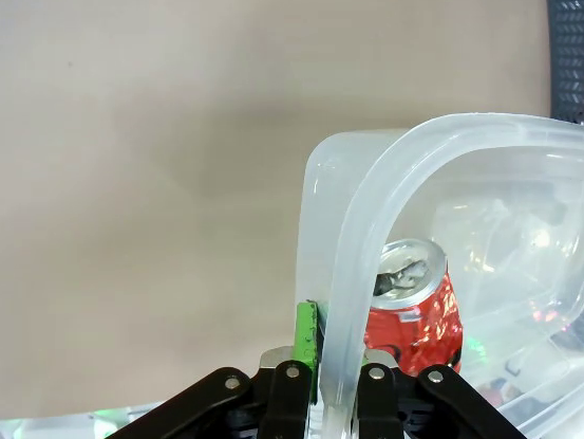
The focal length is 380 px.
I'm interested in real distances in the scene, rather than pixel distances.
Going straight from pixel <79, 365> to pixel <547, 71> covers 702 mm.
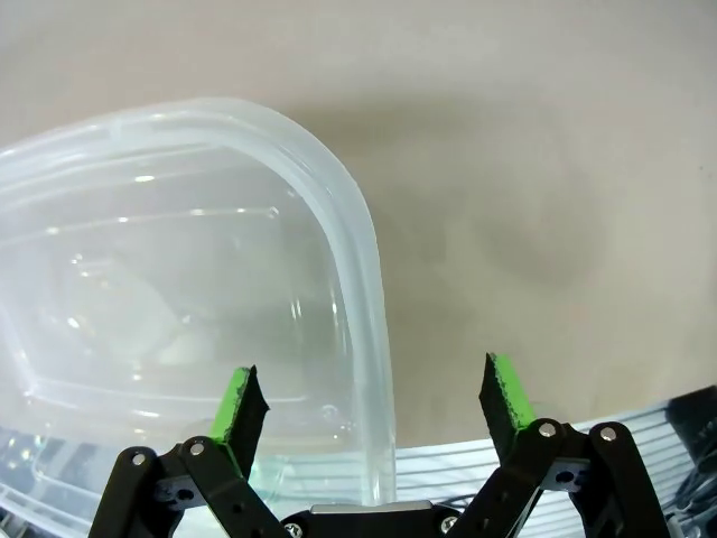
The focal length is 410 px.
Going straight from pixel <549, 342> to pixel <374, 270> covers 102 mm.
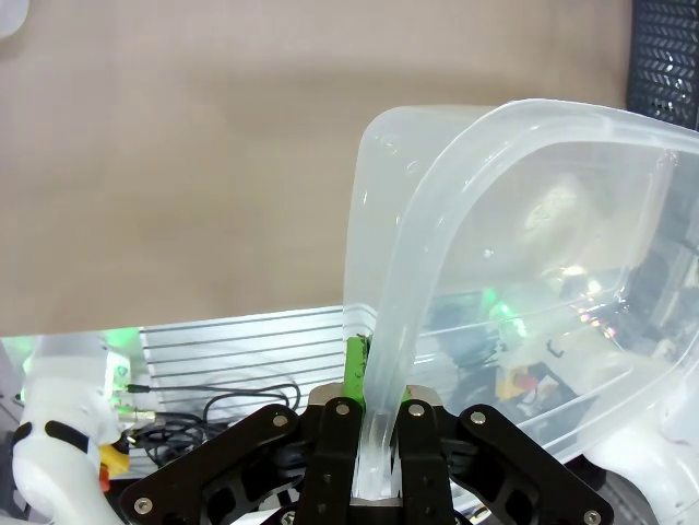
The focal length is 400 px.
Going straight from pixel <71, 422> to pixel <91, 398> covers 60 mm.
